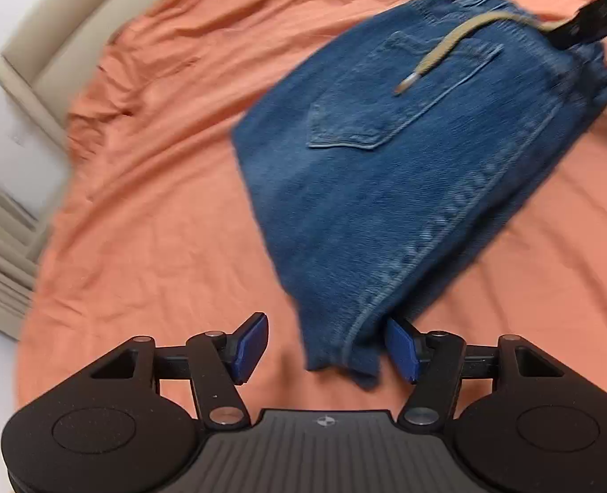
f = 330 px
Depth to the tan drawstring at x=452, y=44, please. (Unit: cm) Looks like 18.9 cm.
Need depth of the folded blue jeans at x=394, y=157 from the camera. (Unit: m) Looks like 0.178 m.
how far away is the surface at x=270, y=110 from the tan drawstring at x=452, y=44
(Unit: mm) Approximately 168 mm.
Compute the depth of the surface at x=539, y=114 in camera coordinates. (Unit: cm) That's 14.6 cm.
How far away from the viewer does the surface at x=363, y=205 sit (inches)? Close to 6.9 in.
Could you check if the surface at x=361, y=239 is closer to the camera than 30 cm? yes
